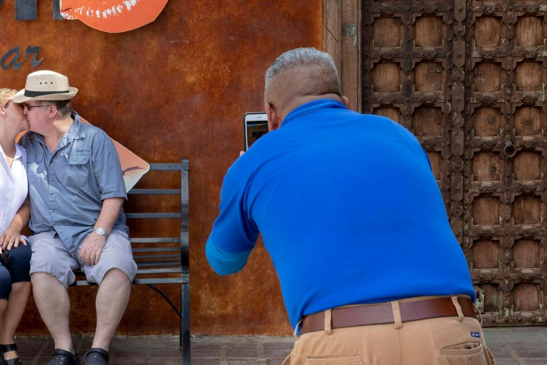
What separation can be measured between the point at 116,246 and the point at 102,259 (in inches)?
4.9

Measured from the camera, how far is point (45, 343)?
20.1ft

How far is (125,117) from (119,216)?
70cm

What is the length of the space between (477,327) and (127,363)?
351 centimetres

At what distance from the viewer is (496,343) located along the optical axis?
6.22m

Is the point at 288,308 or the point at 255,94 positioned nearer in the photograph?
the point at 288,308

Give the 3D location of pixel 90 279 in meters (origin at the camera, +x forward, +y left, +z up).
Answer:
(5.49, 1.03, -0.55)

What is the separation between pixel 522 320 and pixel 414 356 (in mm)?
4413

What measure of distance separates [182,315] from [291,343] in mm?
936

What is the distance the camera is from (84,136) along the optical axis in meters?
5.70

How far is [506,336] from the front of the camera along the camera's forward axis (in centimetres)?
640

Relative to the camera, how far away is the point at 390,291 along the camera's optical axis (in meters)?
2.42

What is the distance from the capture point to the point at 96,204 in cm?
573

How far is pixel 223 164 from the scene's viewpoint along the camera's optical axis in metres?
6.27

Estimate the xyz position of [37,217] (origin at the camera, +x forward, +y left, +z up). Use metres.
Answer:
(5.72, 1.39, -0.21)

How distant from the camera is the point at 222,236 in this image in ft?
8.98

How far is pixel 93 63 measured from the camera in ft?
20.2

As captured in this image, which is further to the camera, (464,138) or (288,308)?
(464,138)

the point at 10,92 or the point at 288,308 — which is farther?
the point at 10,92

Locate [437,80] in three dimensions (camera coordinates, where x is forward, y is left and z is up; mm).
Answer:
(6438, -1048, 656)

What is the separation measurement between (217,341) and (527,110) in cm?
249
